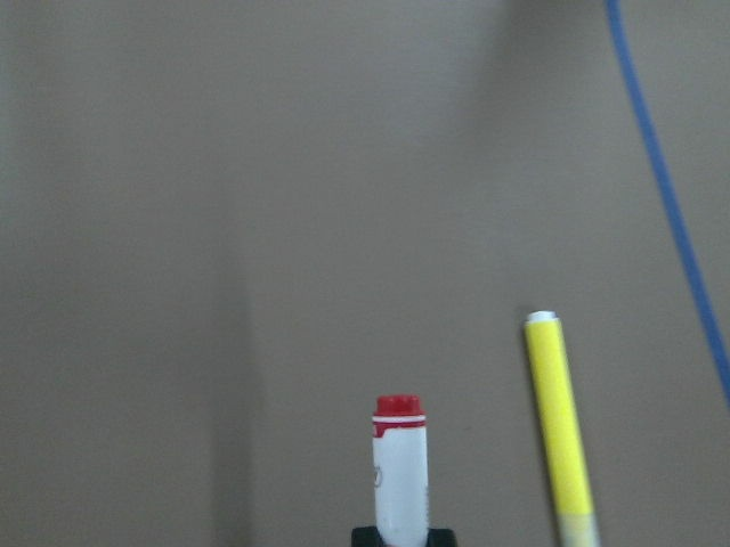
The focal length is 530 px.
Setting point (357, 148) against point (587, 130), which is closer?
point (357, 148)

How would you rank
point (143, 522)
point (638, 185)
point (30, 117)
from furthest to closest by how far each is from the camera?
point (638, 185) → point (30, 117) → point (143, 522)

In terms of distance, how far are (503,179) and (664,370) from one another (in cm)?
12.9

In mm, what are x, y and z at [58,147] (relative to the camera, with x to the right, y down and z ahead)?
(-149, -63, 258)

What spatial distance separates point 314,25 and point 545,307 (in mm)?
198

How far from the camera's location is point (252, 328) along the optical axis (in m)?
0.249

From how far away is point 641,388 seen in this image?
0.267 m

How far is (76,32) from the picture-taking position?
0.274 m

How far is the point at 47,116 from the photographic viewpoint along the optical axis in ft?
0.856

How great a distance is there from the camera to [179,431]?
9.19 inches

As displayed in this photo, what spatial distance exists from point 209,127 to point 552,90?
194 millimetres

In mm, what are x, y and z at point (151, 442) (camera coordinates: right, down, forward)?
(-93, 73, 231)

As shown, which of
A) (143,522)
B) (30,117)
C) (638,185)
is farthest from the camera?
(638,185)

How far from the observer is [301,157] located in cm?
27.4

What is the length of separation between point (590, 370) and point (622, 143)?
0.438 feet

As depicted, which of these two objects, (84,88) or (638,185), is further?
(638,185)

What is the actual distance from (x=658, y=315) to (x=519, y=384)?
0.087 m

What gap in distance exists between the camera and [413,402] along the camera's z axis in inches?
6.04

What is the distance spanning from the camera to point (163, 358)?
9.45 inches

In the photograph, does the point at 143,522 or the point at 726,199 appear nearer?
the point at 143,522

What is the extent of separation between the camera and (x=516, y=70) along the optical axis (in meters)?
0.306

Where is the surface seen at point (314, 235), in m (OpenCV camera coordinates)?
(-0.025, -0.020, 0.264)

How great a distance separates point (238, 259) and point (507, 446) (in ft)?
0.514
